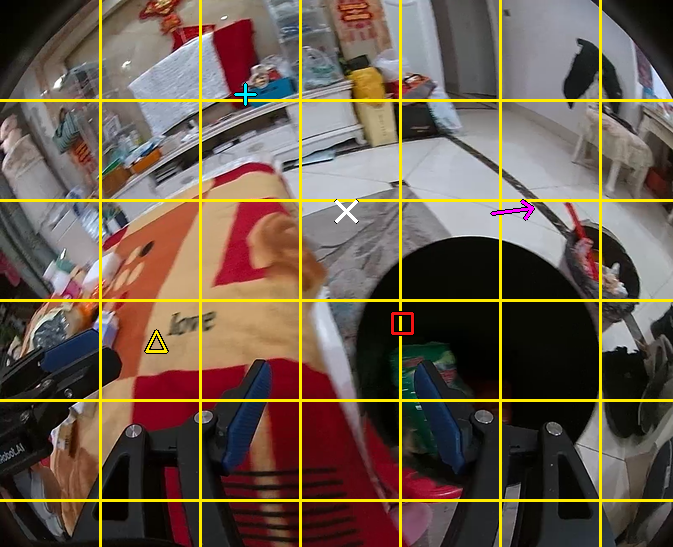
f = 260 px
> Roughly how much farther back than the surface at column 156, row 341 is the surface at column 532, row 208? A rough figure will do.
70 centimeters
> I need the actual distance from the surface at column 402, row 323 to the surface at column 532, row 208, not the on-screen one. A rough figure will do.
114 centimeters
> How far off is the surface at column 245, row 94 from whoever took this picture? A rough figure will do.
116 centimeters
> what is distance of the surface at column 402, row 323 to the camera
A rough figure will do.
24 centimeters
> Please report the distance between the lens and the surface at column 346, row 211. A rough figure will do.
110 centimeters
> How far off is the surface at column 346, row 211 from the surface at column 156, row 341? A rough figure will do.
101 centimeters
